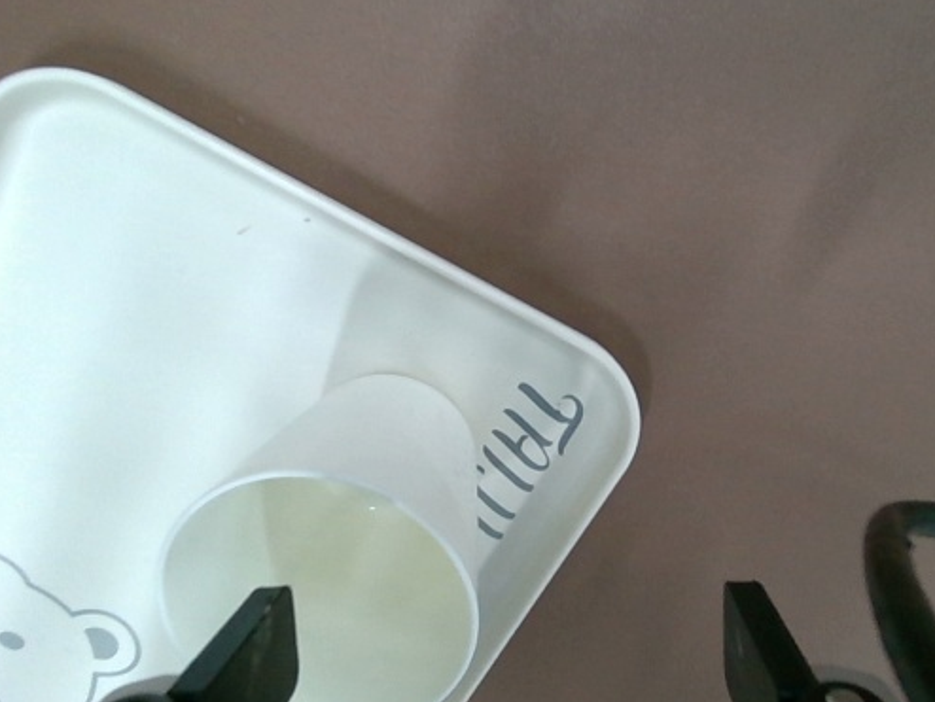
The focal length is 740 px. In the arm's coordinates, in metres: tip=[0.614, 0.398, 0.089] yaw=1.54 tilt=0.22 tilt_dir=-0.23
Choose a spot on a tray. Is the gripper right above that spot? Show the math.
Tray: pixel (159, 296)
Spot straight below the gripper: (532, 423)
Gap right in the picture ≈ -0.118 m
Gap up in the picture ≈ 0.045 m
Picture right, in the arm's axes = (cos(yaw), sin(yaw)) = (cos(1.54), sin(1.54)) = (0.031, 1.000)
Picture up, in the arm's axes = (-sin(yaw), cos(yaw)) = (-1.000, 0.031)
Move = gap right × picture right + gap up × picture up = -0.118 × (0.031, 1.000) + 0.045 × (-1.000, 0.031) = (-0.049, -0.117) m
Target = tip + move = (0.614, 0.398) + (-0.049, -0.117) = (0.565, 0.281) m
Length of the move = √((-0.049)² + (-0.117)²) = 0.127 m
Lined up (within 0.02 m)? 0.127 ≥ 0.02, so no
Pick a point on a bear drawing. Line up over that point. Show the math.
Bear drawing: pixel (29, 657)
Spot straight below the gripper: (532, 423)
Gap right in the picture ≈ -0.200 m
Gap up in the picture ≈ -0.102 m
Picture right, in the arm's axes = (cos(yaw), sin(yaw)) = (cos(1.54), sin(1.54)) = (0.031, 1.000)
Picture up, in the arm's axes = (-sin(yaw), cos(yaw)) = (-1.000, 0.031)
Move = gap right × picture right + gap up × picture up = -0.200 × (0.031, 1.000) + (-0.102) × (-1.000, 0.031) = (0.096, -0.203) m
Target = tip + move = (0.614, 0.398) + (0.096, -0.203) = (0.710, 0.195) m
Length of the move = √(0.096² + (-0.203)²) = 0.225 m
Lined up before moving (within 0.02 m)? 0.225 ≥ 0.02, so no
